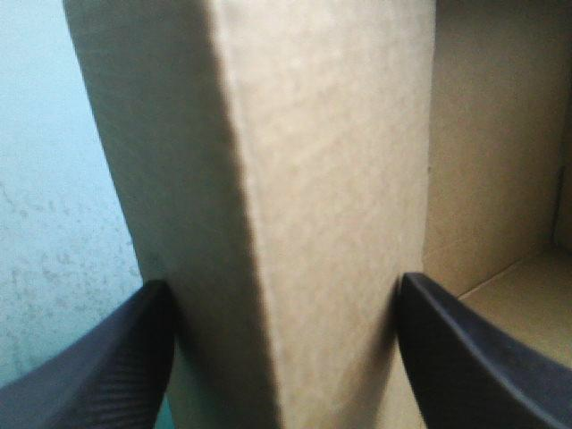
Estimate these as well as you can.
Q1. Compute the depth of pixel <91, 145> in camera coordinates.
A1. 39.3 cm.

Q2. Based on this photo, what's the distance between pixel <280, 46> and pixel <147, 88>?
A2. 3.0 cm.

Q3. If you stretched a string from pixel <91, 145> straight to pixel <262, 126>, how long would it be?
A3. 37.0 cm.

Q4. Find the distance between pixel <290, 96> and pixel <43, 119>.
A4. 37.8 cm.

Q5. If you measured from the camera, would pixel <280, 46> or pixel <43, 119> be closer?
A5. Pixel <280, 46>.

